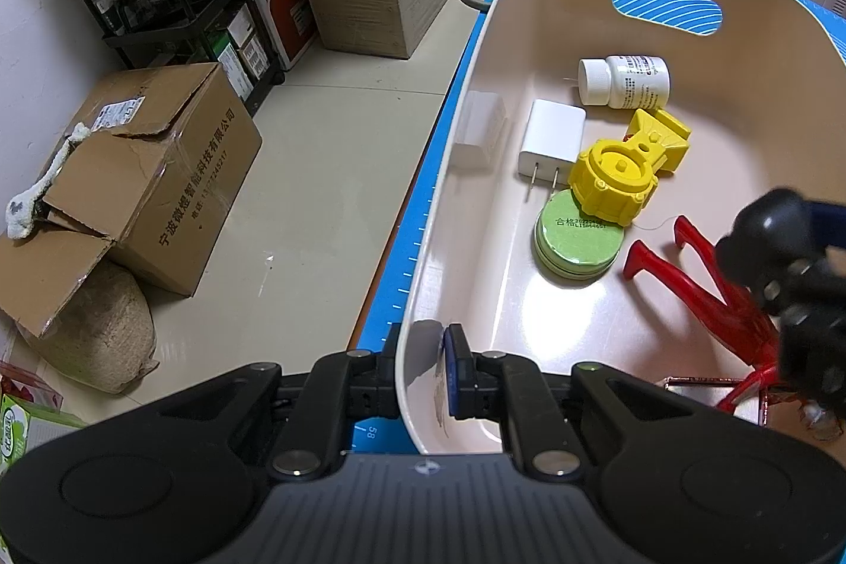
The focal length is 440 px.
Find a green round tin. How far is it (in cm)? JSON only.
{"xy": [576, 236], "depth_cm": 22.3}
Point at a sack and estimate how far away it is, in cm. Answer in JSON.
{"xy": [95, 325], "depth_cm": 57.8}
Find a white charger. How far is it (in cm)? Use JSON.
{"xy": [551, 140], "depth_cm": 25.1}
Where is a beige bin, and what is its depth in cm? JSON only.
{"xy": [784, 37], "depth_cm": 20.0}
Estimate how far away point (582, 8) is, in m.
0.258
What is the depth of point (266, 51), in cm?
94.0
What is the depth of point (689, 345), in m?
0.205
